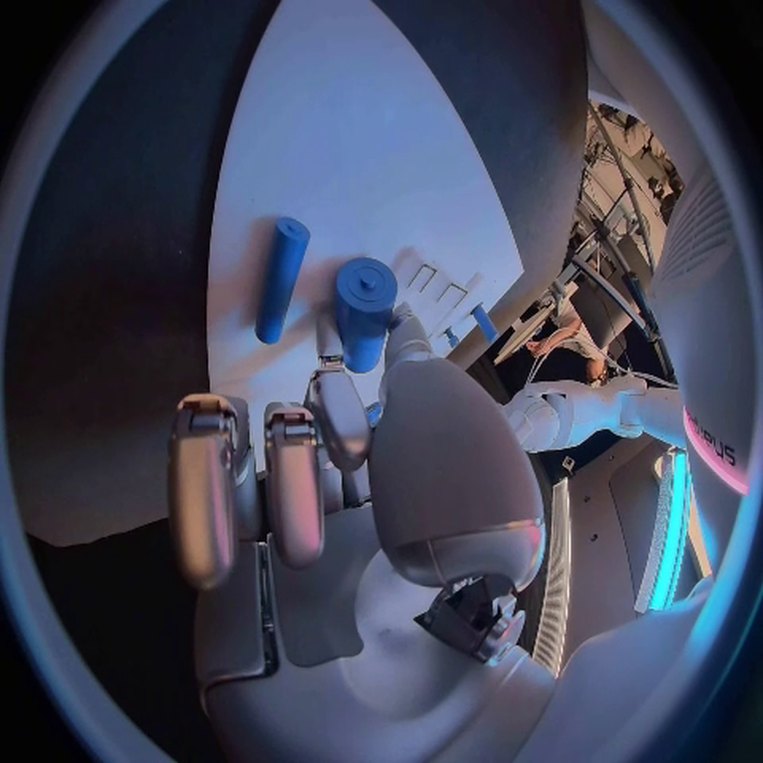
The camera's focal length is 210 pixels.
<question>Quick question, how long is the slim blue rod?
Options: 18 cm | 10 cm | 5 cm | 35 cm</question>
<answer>5 cm</answer>
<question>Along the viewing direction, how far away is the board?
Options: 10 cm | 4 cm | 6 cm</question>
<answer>6 cm</answer>
